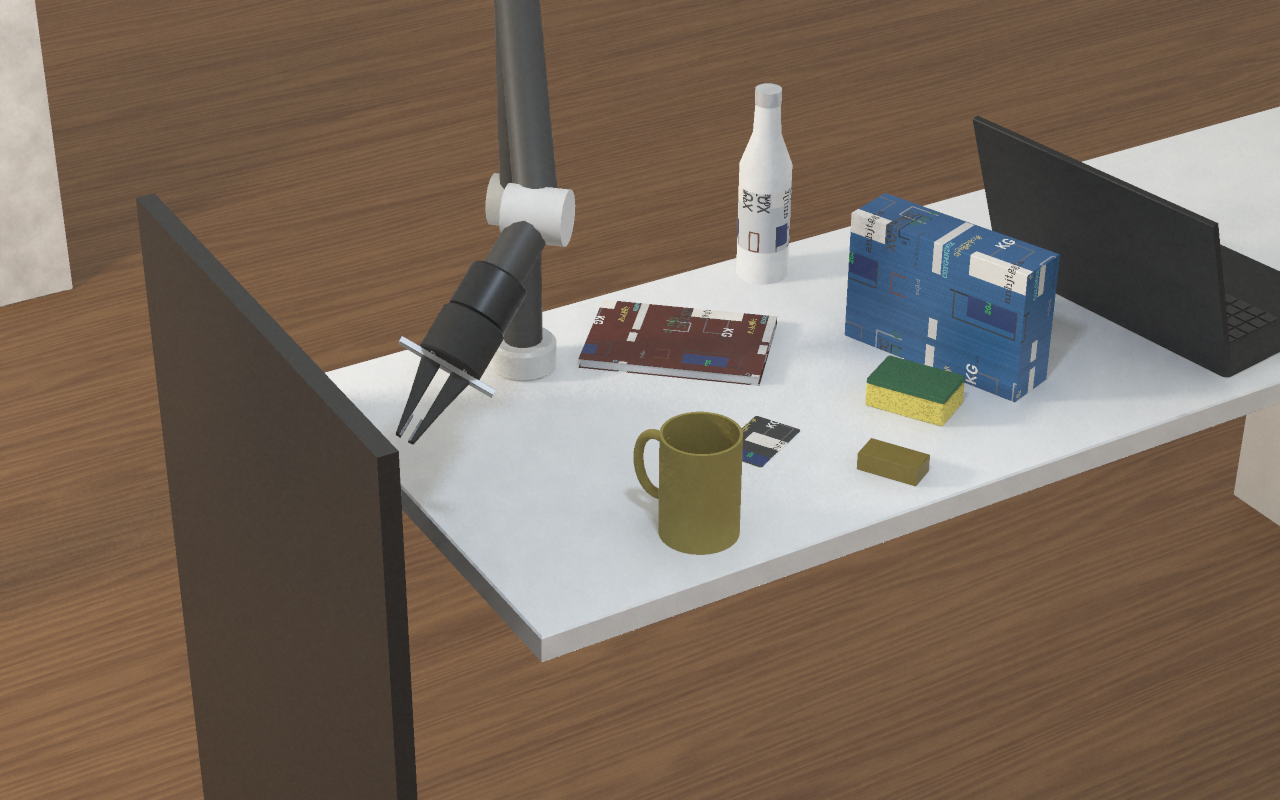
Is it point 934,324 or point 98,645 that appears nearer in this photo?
point 934,324

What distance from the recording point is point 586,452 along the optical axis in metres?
2.463

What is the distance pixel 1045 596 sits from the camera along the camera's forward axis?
3.344m

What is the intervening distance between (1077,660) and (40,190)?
6.148 feet

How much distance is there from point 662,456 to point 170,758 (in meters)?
1.051

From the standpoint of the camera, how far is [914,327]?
8.534ft

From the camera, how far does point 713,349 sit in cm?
262.1

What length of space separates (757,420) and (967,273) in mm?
269

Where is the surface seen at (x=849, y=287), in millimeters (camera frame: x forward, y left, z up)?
(2639, -230, 123)

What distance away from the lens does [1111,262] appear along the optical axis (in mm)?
2634

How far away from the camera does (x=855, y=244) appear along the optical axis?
260.9 cm

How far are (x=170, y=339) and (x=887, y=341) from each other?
0.773 meters

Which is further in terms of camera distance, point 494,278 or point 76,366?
point 76,366

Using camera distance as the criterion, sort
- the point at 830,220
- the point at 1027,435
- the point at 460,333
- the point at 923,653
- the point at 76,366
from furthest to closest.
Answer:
the point at 830,220
the point at 76,366
the point at 923,653
the point at 1027,435
the point at 460,333

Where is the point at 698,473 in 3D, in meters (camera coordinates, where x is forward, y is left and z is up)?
(2.260, -0.055, -0.069)

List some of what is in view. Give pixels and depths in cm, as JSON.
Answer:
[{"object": "box", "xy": [951, 295], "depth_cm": 254.9}, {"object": "mug", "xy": [696, 481], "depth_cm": 226.5}]

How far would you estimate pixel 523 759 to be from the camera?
3.037m

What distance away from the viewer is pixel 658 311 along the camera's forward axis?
2.693m
